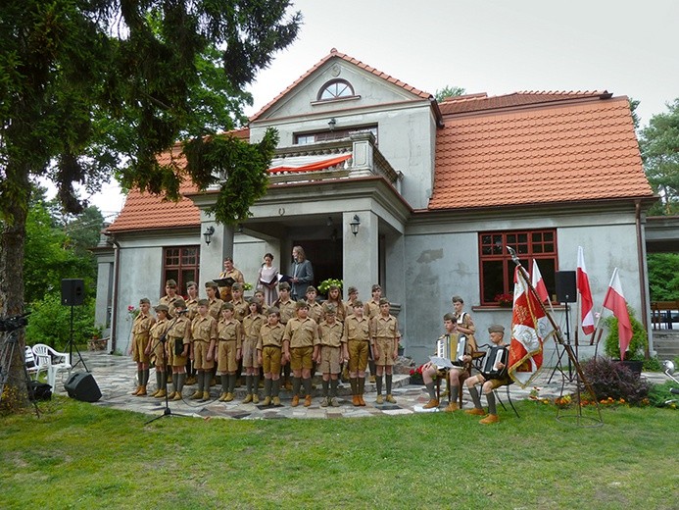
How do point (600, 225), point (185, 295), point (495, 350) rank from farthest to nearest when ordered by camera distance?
point (185, 295), point (600, 225), point (495, 350)

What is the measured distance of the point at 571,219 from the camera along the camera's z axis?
536 inches

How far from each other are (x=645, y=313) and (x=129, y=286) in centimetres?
1542

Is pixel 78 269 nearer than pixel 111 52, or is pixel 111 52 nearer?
pixel 111 52

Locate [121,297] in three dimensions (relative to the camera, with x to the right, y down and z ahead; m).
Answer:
(-7.46, 1.46, 17.95)

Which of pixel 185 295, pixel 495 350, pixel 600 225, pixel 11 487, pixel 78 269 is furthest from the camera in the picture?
pixel 78 269

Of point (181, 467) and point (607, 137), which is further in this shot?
point (607, 137)

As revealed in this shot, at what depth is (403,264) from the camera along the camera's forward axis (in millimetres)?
14695

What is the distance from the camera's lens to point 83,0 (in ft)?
25.0

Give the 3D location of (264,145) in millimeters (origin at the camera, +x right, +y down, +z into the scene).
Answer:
(-1355, -1962, 9445)

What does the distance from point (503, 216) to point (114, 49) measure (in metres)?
10.2

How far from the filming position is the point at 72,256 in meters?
23.7

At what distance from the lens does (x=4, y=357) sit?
7672 mm

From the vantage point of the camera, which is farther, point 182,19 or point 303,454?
point 182,19

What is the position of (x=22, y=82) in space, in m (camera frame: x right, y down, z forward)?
(-3.77, -2.04, 6.24)

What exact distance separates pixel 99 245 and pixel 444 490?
65.3 feet

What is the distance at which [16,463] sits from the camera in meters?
5.91

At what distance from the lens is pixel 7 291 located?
8328mm

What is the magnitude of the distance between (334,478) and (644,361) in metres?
10.2

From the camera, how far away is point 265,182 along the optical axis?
940 centimetres

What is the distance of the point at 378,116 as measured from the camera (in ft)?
52.4

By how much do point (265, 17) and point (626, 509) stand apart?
9.46m

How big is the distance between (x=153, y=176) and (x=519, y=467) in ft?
25.0
